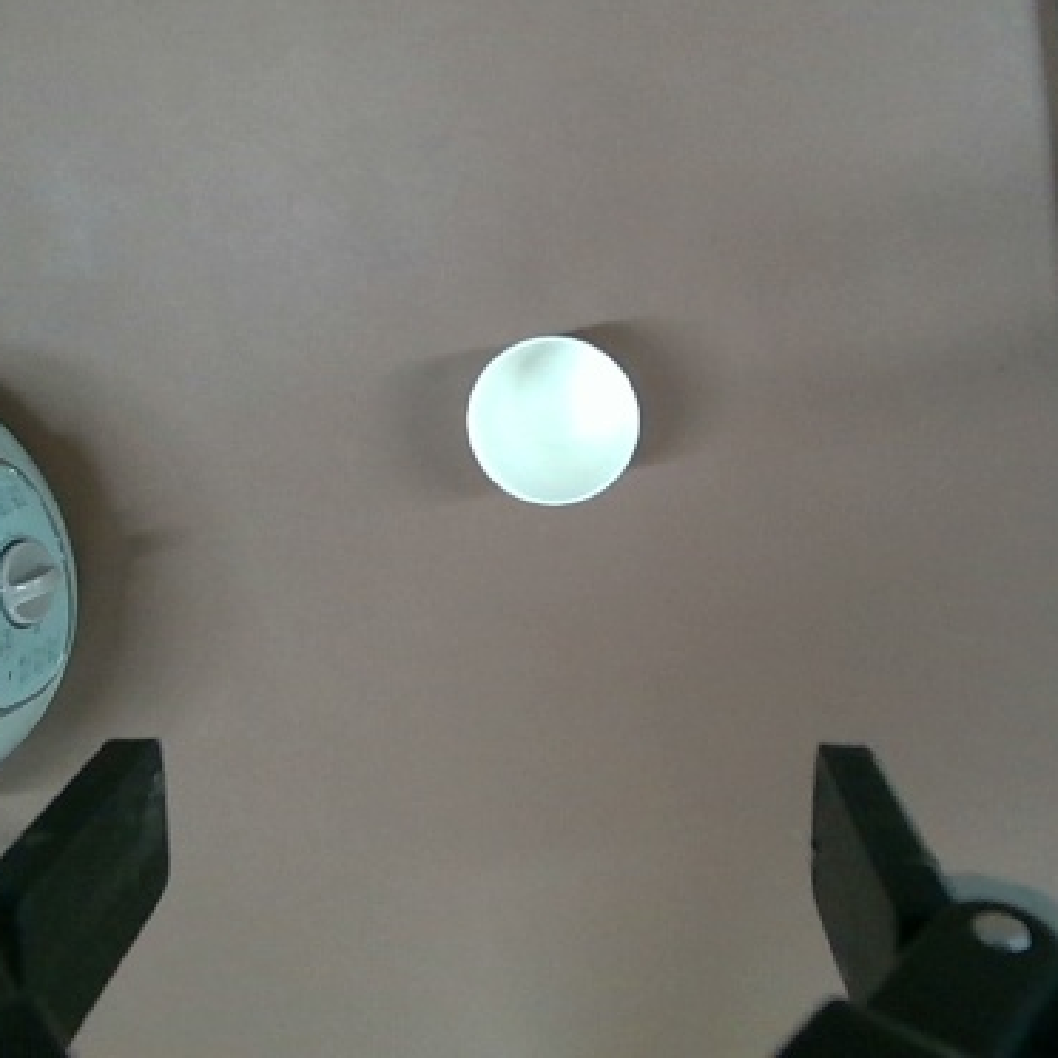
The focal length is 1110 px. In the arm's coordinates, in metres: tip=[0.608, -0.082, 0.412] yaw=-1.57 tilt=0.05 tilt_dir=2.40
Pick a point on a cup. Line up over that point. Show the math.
Cup: at (553, 405)
Going straight down, the gripper lands at: (565, 423)
Error right in the picture: about -0.005 m
Error up in the picture: about 0.008 m
Picture right, in the arm's axes = (cos(yaw), sin(yaw)) = (cos(-1.57), sin(-1.57)) = (0.001, -1.000)
Picture up, in the arm's axes = (-sin(yaw), cos(yaw)) = (1.000, 0.001)
Move = error right * picture right + error up * picture up = -0.005 * (0.001, -1.000) + 0.008 * (1.000, 0.001) = (0.008, 0.005) m
Target = tip + move = (0.608, -0.082) + (0.008, 0.005) = (0.616, -0.077) m
Length of the move = sqrt(0.008^2 + 0.005^2) = 0.009 m
Lined up already (within 0.02 m)? 0.009 < 0.02, so yes
